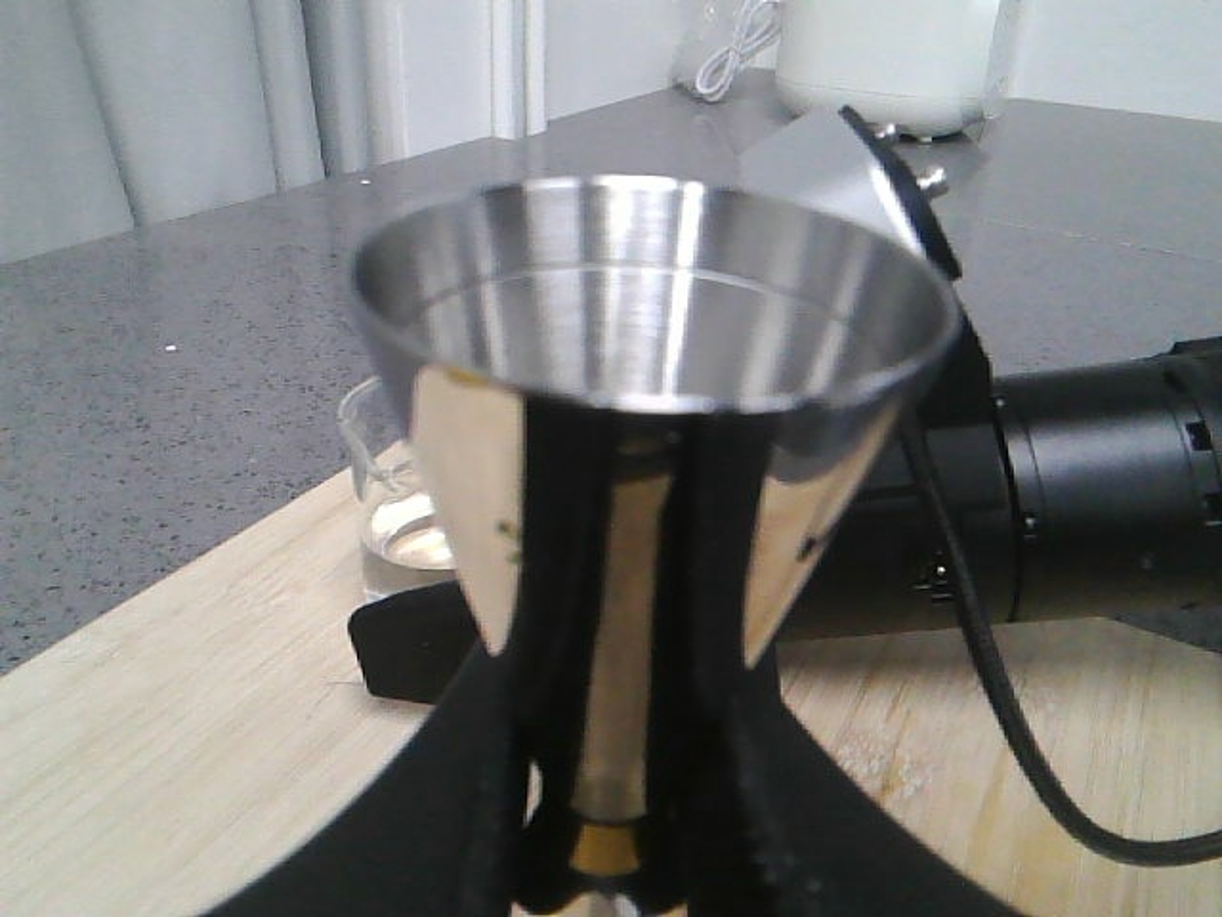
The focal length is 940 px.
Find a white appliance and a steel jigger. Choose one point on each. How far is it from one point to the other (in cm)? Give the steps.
White appliance: at (919, 65), depth ≈ 84.0 cm
Steel jigger: at (652, 377), depth ≈ 10.9 cm
Gap across the image ≈ 40.8 cm
Depth gap = 84.0 - 10.9 = 73.1 cm
Total distance = √(gap across the image² + depth gap²) = √(40.8² + 73.1²) = 83.7 cm
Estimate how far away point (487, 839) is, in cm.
6.7
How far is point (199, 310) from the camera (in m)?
0.471
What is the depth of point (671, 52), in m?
1.065
